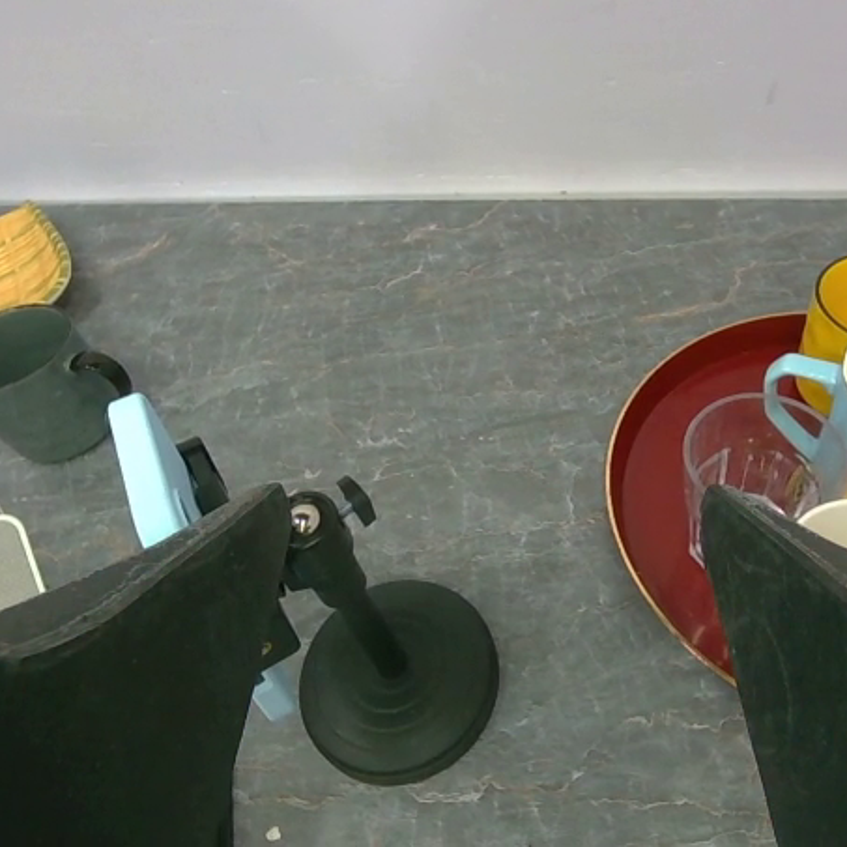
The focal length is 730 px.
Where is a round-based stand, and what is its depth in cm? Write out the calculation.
Location: (399, 730)
Edges: (314, 744), (485, 624)
Size in pixels = √((485 - 314)² + (744 - 624)²) = 209 px
Actual size ≈ 11.0 cm
Distance = focal length × actual size / size in pixels = 730 × 11.0 / 209 = 38.4 cm
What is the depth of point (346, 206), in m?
0.730
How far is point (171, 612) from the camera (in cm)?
9.7
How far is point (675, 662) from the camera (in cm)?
40.4
